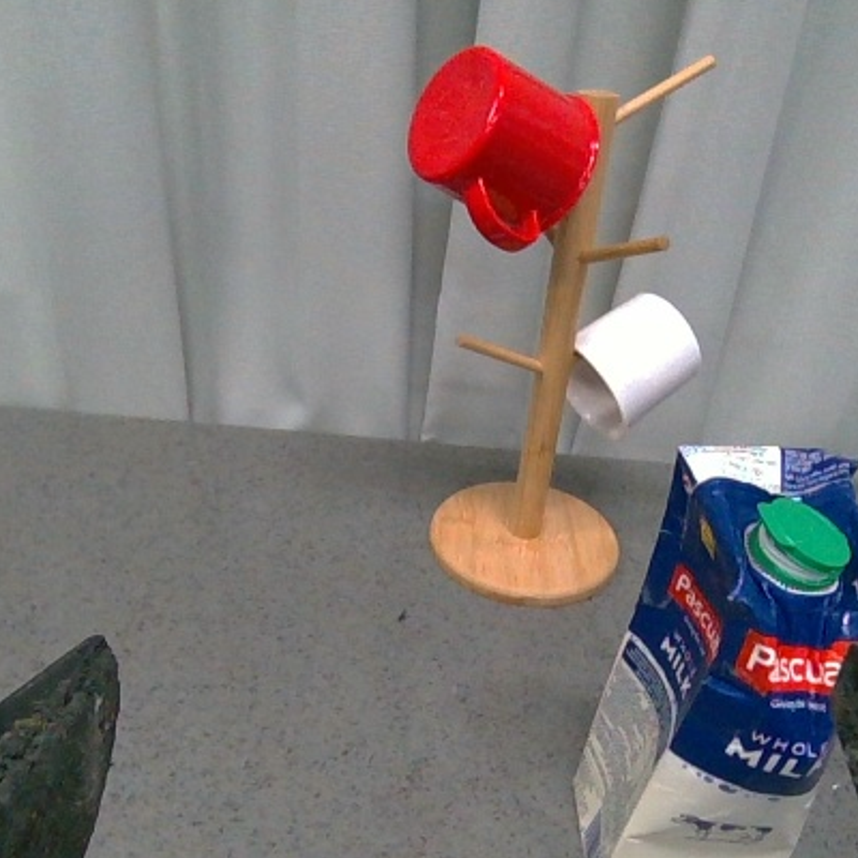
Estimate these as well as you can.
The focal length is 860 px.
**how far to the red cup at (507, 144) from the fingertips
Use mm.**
That's about 357 millimetres.

